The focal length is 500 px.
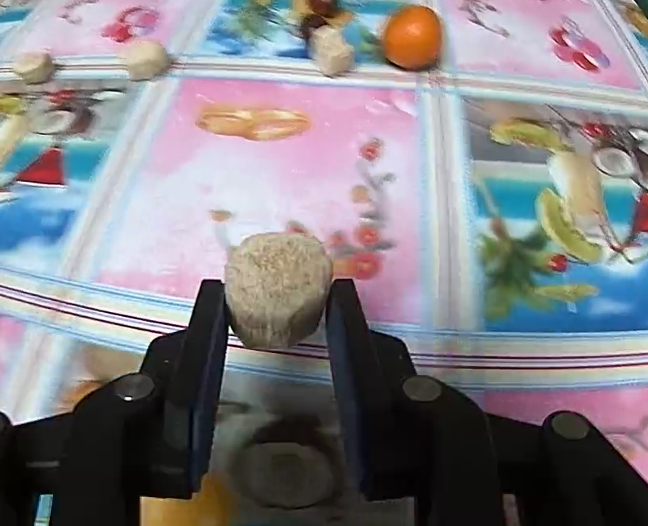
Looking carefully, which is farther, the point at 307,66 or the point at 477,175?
the point at 307,66

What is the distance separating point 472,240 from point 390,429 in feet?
0.413

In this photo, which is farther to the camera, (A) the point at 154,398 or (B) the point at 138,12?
(B) the point at 138,12

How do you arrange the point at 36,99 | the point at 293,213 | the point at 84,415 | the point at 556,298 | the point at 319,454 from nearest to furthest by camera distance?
the point at 84,415
the point at 319,454
the point at 556,298
the point at 293,213
the point at 36,99

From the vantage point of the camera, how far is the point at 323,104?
228 millimetres

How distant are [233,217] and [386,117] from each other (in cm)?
8.7

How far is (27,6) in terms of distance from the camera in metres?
0.304

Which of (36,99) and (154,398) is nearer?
(154,398)

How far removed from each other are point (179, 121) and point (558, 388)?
0.653 ft

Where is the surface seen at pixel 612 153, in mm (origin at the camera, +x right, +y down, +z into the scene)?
(143, -47, 211)

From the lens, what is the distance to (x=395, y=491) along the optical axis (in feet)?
0.231

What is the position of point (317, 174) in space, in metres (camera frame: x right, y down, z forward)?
(-0.003, -0.037, 0.205)

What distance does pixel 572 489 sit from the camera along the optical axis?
2.28 inches

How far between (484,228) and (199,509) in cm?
14.4

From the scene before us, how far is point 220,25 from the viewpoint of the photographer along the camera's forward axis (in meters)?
0.268

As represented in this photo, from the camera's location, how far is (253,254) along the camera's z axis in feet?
0.372

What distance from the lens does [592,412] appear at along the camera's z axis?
0.148 m

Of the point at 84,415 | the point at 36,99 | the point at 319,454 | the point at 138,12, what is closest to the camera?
the point at 84,415

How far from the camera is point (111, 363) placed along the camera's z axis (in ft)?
0.523

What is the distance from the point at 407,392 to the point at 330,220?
0.120 metres

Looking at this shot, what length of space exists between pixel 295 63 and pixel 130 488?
232 millimetres

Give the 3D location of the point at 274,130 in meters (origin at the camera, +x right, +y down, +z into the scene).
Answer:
(-0.022, -0.060, 0.218)

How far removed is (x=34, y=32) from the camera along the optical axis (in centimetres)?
27.9
